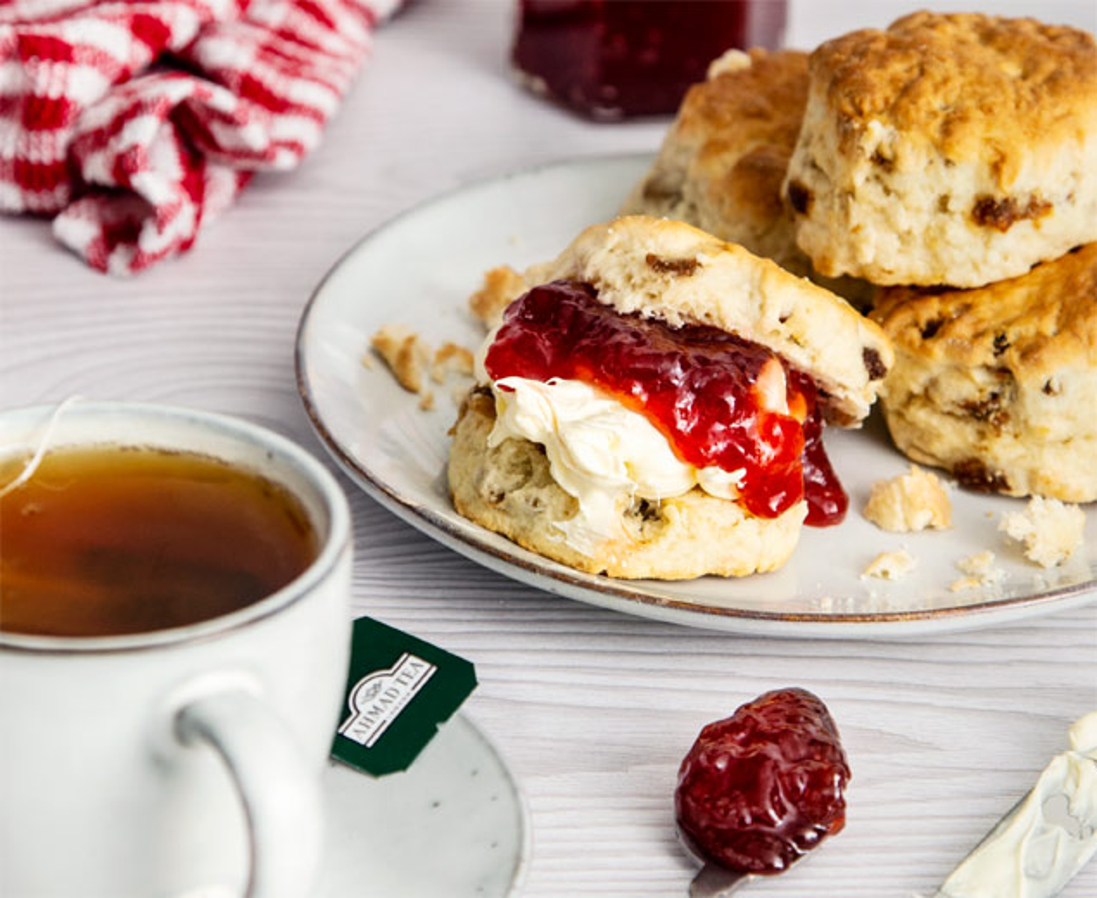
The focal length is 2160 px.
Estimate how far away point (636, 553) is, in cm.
42.7
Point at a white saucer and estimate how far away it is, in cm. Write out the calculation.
Pixel: (427, 824)
Endpoints: (327, 848), (524, 802)
Size in pixels = √((524 − 327)² + (848 − 802)²) = 202 px
Actual size ≈ 3.4 cm
Distance = focal length × actual size ÷ size in pixels = 2160 × 3.4 ÷ 202 = 36.4 cm
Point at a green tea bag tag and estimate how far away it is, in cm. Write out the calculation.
Pixel: (396, 698)
Endpoints: (360, 769), (424, 643)
Size in pixels = √((424 − 360)² + (769 − 643)²) = 141 px
Actual size ≈ 2.6 cm
Distance = focal length × actual size ÷ size in pixels = 2160 × 2.6 ÷ 141 = 39.8 cm
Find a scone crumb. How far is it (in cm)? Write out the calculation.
Pixel: (909, 503)
Endpoints: (866, 505), (949, 501)
Size in pixels = √((949 − 866)² + (505 − 501)²) = 83 px
Actual size ≈ 1.8 cm
Distance = focal length × actual size ÷ size in pixels = 2160 × 1.8 ÷ 83 = 46.8 cm
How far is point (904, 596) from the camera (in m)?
0.438
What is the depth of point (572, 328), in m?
0.437
